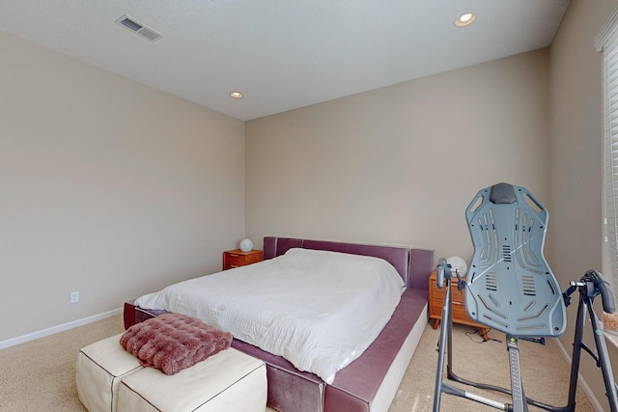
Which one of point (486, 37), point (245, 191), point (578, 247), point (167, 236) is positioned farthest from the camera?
point (245, 191)

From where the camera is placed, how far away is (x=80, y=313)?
2941mm

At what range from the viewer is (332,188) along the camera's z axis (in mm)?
3855

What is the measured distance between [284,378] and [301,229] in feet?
8.58

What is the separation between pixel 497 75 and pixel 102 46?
13.0 ft

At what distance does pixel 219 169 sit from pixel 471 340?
3984mm

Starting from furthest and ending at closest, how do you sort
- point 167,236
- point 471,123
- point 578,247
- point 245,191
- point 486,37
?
point 245,191
point 167,236
point 471,123
point 486,37
point 578,247

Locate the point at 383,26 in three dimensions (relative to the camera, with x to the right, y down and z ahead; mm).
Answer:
(638, -1531, 2320)

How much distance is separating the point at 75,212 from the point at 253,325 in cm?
244

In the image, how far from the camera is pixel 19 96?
2.53 meters

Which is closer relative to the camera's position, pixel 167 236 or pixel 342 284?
pixel 342 284

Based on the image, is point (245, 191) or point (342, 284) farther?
point (245, 191)

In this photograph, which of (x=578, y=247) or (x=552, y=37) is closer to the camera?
(x=578, y=247)

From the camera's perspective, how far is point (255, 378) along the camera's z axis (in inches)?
59.6

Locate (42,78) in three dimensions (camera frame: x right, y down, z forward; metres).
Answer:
(-2.60, -1.24, 2.65)

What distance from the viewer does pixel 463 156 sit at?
2.99 m

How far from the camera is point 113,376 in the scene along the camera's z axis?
1468 mm

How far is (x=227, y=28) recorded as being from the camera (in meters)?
2.36

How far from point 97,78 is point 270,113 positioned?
224 centimetres

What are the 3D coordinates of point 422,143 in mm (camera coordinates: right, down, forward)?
(1340, -741, 3215)

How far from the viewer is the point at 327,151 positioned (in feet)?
12.8

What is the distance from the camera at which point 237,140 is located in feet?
15.5

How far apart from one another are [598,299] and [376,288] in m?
1.45
